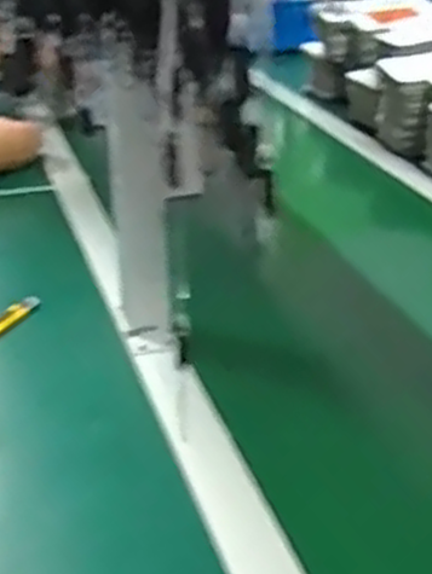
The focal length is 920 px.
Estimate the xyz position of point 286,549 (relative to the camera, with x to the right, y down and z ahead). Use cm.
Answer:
(4.5, 16.5, 59.6)

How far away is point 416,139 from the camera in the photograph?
131.1 centimetres

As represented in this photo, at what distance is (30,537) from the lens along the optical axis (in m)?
0.629

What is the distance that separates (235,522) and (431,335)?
27.99 inches

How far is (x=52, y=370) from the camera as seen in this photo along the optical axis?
82.5 cm

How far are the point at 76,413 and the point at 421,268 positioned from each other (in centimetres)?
72.0

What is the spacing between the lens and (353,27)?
5.067 ft

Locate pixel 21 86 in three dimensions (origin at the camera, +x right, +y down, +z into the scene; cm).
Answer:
(-32.2, -33.4, 154.6)

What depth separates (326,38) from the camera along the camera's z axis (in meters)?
1.585

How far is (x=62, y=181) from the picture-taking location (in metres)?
1.254

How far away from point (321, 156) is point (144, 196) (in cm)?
73.8

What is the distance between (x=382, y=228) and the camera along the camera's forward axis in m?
1.431

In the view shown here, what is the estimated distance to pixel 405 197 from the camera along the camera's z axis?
1.364m

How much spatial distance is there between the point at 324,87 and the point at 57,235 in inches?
26.94

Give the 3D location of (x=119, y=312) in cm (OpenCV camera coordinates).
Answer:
(-9.0, 2.3, 88.6)

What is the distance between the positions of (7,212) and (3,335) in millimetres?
351

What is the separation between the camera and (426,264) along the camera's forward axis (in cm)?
133.4
